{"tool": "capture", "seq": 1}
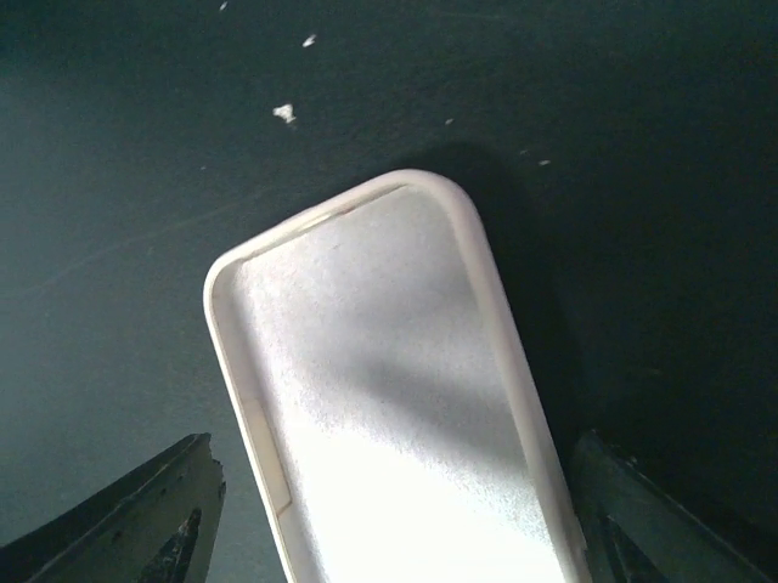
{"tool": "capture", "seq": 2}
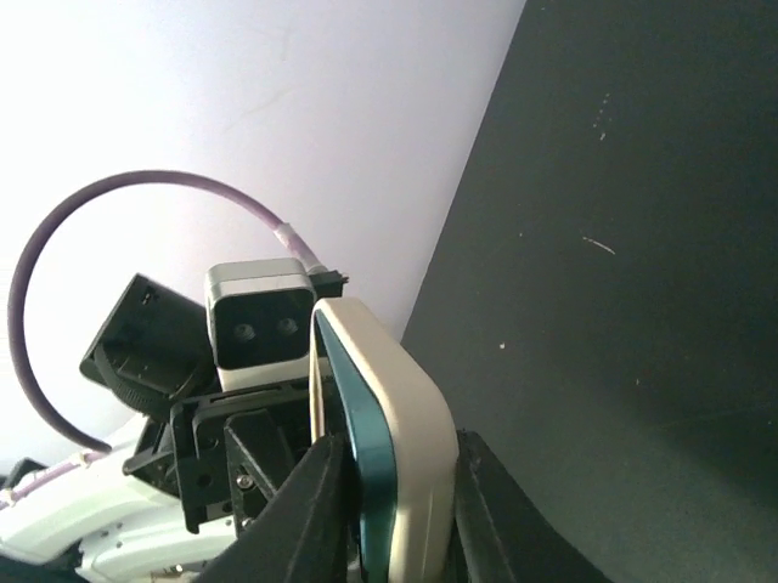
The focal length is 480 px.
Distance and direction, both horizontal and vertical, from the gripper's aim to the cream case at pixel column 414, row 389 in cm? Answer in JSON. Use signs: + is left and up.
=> {"left_cm": -0.3, "up_cm": 1.9}
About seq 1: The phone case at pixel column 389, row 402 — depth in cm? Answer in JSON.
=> {"estimate_cm": 11.4}
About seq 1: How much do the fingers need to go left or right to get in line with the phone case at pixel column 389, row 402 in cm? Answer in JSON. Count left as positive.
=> {"left_cm": 0.2}
